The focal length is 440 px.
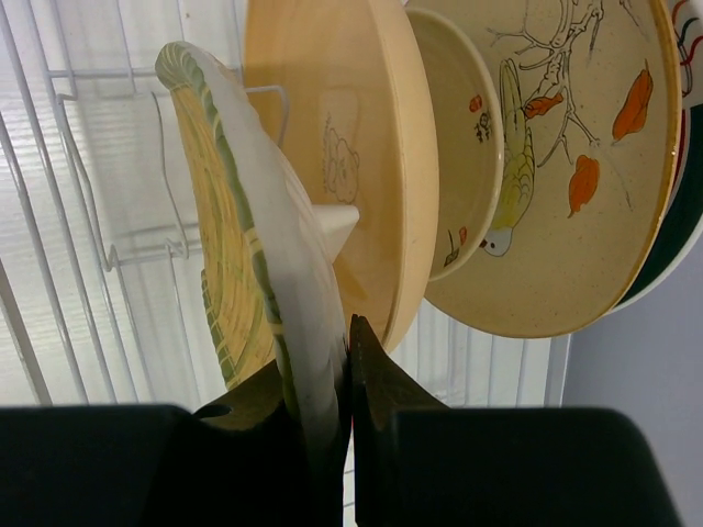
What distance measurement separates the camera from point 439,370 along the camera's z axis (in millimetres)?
422

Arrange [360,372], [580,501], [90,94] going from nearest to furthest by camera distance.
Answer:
[580,501] → [360,372] → [90,94]

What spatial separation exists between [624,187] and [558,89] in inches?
2.23

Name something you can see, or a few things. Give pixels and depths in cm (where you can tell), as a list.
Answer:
- small beige floral plate (462, 143): 22.7 cm
- orange-tan plate (352, 143)
- yellow-green woven-look plate (225, 264): 20.9 cm
- cream leaf-print plate (571, 165): 20.3 cm

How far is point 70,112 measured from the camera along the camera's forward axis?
10.03 inches

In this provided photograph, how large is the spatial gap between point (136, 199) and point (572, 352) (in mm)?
479

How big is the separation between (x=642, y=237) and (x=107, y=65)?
0.965ft

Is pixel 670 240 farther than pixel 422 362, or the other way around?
pixel 422 362

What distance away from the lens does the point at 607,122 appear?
183 millimetres

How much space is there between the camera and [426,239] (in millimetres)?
133

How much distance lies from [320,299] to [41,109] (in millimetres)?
257

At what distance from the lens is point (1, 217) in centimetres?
25.8

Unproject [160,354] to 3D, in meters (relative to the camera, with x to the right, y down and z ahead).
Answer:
(-0.142, 0.065, 0.319)

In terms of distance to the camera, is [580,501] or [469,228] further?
[469,228]

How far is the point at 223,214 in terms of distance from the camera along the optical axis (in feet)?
0.641

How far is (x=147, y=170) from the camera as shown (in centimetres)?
27.9

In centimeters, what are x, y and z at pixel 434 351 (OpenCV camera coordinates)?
(7.7, 8.1, 41.2)

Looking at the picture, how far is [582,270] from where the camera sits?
200mm
